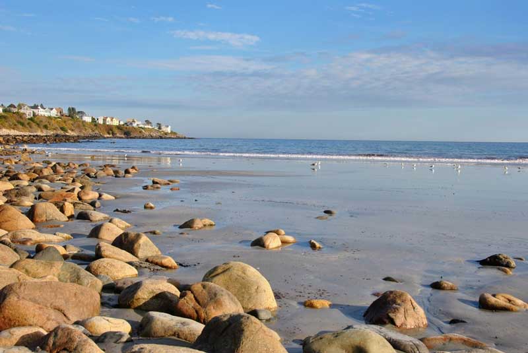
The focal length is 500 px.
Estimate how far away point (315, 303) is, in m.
6.059
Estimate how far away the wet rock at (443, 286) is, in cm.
687.5
